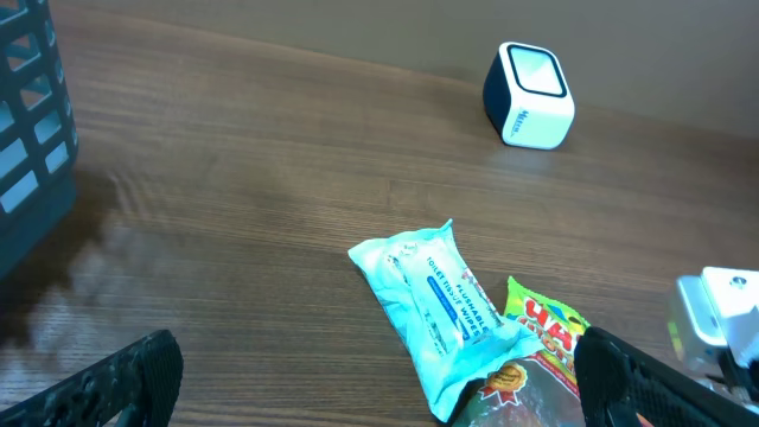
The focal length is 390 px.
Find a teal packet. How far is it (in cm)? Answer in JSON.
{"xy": [463, 339], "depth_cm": 22.0}
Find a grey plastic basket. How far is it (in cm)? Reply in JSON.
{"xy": [38, 134], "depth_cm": 21.7}
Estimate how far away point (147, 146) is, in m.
0.34
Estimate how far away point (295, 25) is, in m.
0.55
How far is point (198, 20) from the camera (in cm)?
53.8
